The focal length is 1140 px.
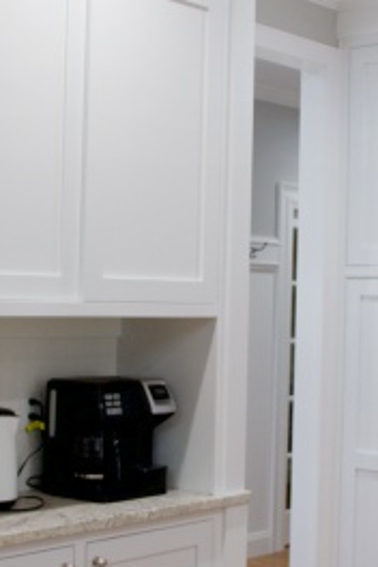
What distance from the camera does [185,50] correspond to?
3.08 meters

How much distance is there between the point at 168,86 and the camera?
3037 mm

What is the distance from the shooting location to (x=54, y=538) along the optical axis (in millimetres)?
2721

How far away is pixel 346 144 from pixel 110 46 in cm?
155

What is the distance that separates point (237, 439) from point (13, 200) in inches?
40.4

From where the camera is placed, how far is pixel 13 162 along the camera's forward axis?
2673 mm

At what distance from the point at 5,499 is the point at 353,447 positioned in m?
1.70

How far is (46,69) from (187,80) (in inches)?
19.3

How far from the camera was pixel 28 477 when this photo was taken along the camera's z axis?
3198 millimetres

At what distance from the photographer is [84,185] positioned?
2839mm

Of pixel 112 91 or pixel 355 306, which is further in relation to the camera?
pixel 355 306

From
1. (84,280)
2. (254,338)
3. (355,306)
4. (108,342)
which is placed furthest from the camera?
(254,338)

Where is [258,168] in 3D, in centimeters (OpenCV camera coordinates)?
(38, -62, 616)

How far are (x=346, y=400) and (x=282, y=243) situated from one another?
217cm

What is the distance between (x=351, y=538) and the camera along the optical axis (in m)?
4.18

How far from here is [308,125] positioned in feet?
13.9

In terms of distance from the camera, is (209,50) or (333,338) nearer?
(209,50)

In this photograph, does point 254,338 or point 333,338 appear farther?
point 254,338

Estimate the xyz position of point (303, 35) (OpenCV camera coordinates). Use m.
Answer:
(0.41, -0.88, 4.08)

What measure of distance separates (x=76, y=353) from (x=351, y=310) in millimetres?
1236

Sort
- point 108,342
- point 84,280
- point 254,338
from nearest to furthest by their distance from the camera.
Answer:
1. point 84,280
2. point 108,342
3. point 254,338

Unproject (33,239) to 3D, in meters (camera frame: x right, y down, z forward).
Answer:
(-0.37, -0.10, 2.72)

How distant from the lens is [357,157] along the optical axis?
165 inches
